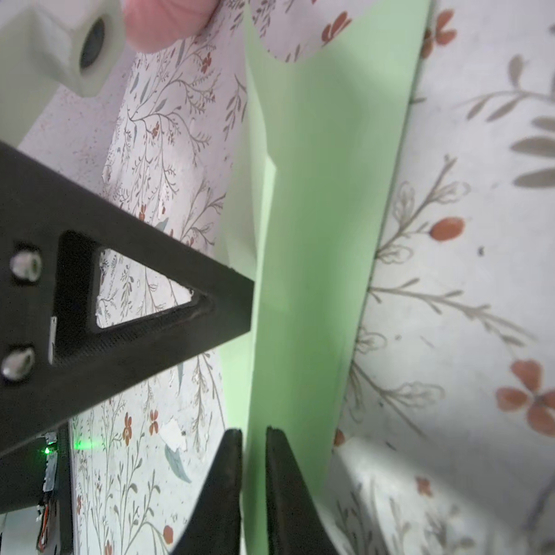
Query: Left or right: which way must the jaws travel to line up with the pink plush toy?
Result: Left
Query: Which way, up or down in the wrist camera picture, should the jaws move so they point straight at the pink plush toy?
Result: Up
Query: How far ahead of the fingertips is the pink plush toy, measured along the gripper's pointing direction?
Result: Roughly 7.8 inches
